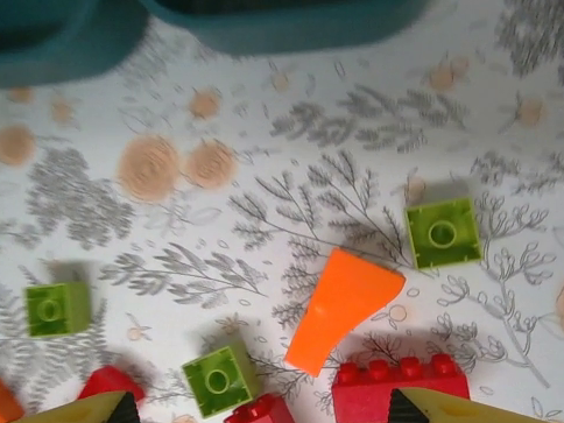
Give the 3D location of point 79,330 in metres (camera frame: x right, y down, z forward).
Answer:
(-0.124, 0.073, 0.269)

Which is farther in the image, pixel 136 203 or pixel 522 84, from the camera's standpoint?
pixel 136 203

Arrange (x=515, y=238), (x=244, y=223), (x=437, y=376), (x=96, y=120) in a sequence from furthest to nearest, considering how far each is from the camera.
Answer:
(x=96, y=120), (x=244, y=223), (x=515, y=238), (x=437, y=376)

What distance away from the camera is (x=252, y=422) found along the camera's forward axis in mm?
226

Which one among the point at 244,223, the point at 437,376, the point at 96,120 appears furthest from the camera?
the point at 96,120

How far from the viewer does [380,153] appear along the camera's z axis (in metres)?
0.258

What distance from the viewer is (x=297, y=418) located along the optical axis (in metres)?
0.253

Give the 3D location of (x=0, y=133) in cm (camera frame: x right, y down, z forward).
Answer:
(-19.8, -5.5, 31.2)

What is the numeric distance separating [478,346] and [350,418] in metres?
0.078

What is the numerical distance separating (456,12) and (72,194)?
25.6 centimetres

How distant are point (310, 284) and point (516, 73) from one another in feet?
0.514

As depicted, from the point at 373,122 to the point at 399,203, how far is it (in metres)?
0.047

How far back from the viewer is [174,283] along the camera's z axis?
0.904 feet

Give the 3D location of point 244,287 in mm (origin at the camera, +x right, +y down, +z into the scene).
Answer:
(-23, 45, 266)

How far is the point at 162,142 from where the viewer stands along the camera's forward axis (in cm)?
28.5

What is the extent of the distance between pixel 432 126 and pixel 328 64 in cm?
6.9

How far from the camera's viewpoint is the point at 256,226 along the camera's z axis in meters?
0.268

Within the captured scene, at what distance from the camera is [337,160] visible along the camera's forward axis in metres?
0.263

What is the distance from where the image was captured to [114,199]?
0.289 m

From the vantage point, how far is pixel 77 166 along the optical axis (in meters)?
0.297

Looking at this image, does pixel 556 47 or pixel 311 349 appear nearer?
pixel 311 349

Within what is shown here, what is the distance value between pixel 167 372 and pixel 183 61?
0.194 metres

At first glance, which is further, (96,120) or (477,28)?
(96,120)
